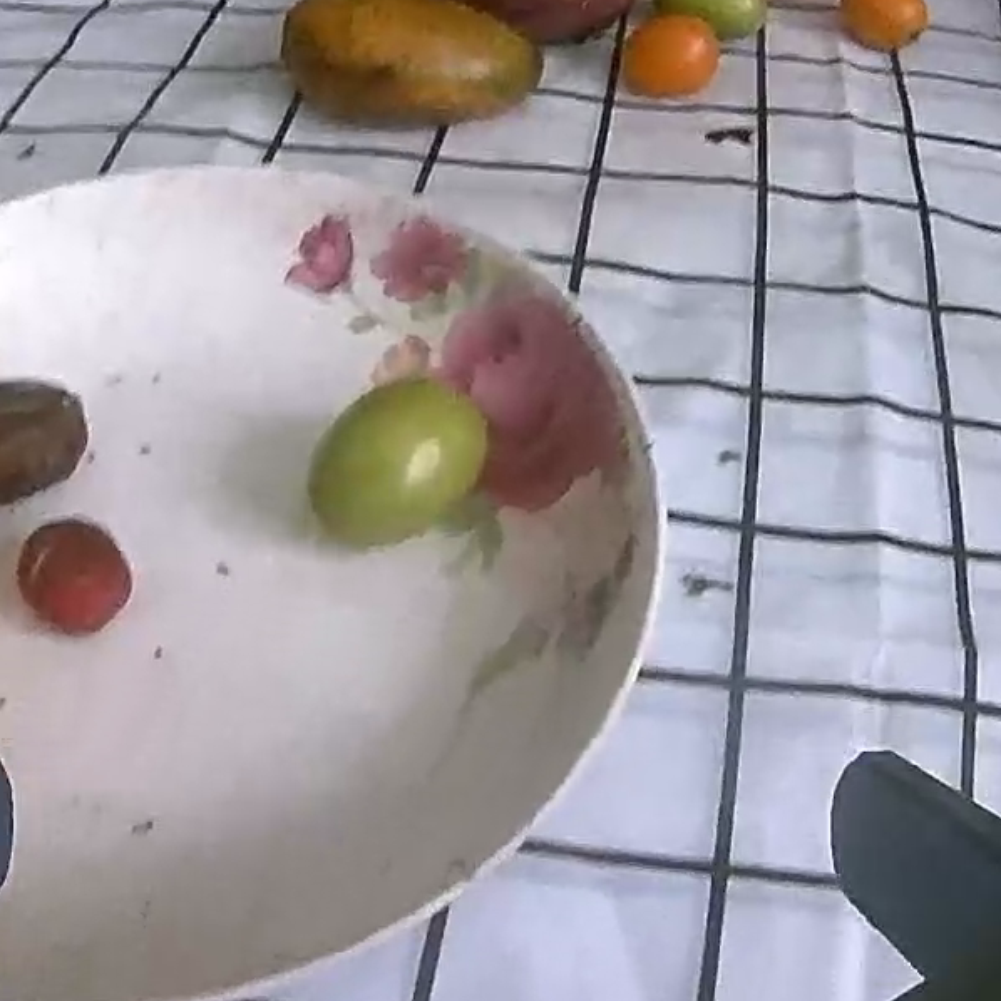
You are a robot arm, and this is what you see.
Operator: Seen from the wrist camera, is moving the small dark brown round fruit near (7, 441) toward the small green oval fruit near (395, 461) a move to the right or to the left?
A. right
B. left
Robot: A
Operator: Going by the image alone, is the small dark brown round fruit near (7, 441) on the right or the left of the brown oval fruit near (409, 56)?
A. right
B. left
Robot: B
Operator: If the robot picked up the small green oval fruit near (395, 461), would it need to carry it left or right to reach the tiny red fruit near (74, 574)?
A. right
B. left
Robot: B
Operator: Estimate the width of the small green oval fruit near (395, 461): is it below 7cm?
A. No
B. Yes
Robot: B
